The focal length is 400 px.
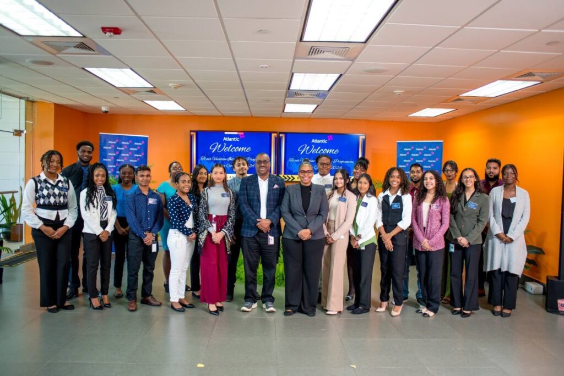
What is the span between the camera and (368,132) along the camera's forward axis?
10.3m

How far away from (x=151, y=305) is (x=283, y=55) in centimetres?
330

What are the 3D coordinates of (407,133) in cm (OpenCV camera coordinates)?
(327, -142, 1038)

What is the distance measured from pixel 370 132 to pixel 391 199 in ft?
20.0

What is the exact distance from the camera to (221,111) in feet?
30.6

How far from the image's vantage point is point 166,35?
400 centimetres

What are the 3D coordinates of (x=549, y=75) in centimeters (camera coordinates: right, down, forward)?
(353, -149, 527)

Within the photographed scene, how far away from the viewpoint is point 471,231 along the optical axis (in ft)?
14.7

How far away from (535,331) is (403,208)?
1862mm

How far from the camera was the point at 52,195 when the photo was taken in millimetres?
4246

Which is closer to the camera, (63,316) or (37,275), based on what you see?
(63,316)

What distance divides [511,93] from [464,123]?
8.33ft

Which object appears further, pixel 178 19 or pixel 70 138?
pixel 70 138

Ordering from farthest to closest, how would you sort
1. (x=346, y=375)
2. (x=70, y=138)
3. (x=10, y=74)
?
(x=70, y=138) > (x=10, y=74) > (x=346, y=375)

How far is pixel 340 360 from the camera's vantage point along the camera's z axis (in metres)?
3.41

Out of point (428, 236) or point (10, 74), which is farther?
point (10, 74)

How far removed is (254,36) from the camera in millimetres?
3992

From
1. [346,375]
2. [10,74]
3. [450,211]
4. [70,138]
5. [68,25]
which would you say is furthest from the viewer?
[70,138]

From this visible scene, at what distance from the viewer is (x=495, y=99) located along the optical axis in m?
6.96

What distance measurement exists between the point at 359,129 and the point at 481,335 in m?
6.91

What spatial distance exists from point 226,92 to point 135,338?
14.7 feet

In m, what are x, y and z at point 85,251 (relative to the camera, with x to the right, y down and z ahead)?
(-2.19, 0.71, 4.47)

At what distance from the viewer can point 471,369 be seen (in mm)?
3314
